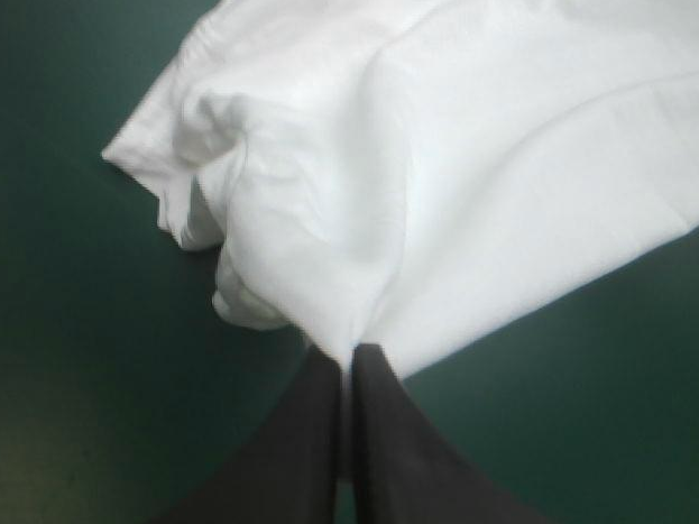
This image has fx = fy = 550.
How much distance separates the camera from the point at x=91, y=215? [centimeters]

31.7 centimeters

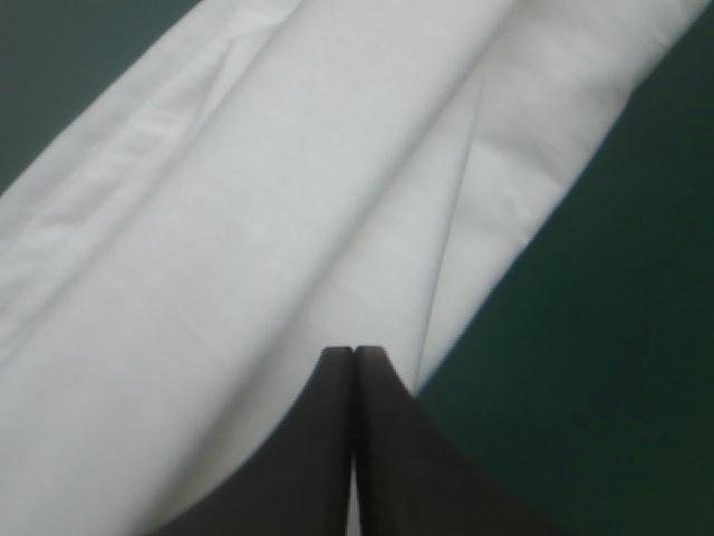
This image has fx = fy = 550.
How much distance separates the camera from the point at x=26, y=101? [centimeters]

18.2 centimeters

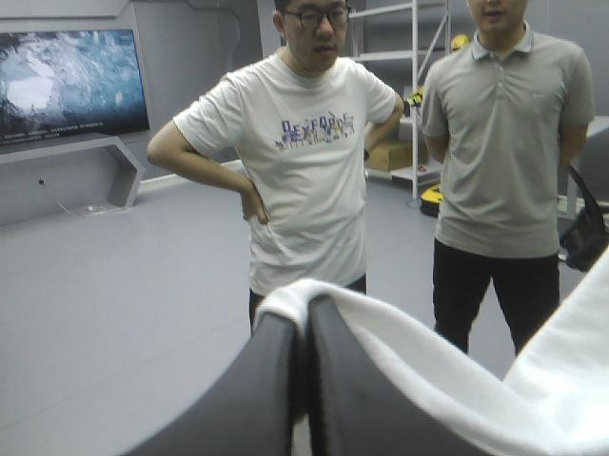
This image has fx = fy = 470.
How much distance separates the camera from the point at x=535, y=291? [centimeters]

134.3 centimeters

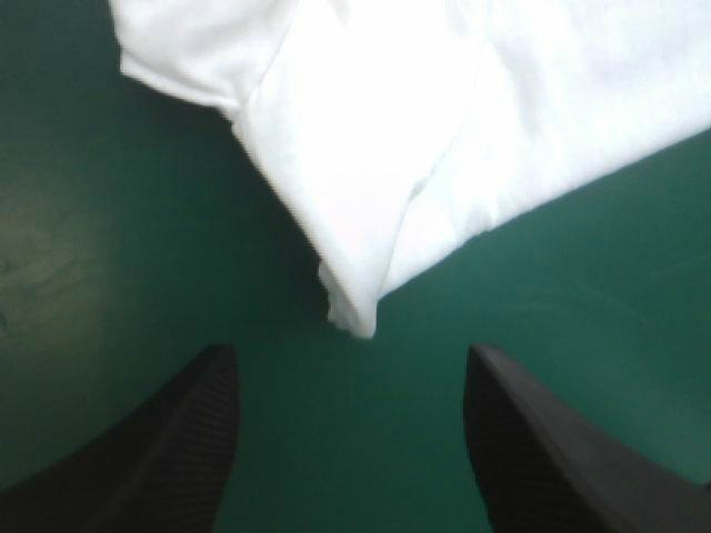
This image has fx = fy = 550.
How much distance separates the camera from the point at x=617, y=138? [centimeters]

17.8 centimeters

